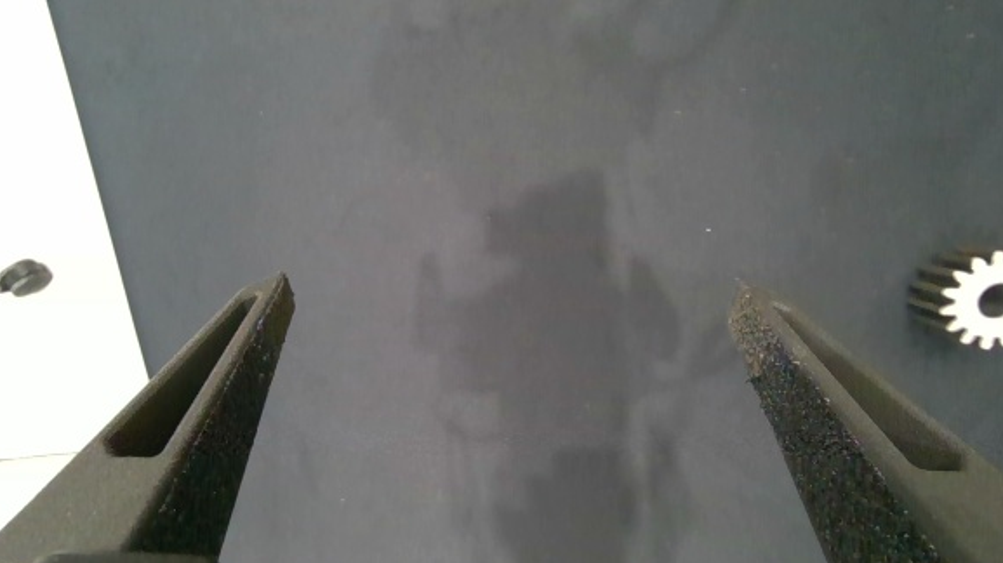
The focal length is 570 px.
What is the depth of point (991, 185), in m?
0.252
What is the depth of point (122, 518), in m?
0.067
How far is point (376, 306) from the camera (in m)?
0.310
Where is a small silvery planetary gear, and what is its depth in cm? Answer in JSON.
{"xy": [963, 292], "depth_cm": 24.1}
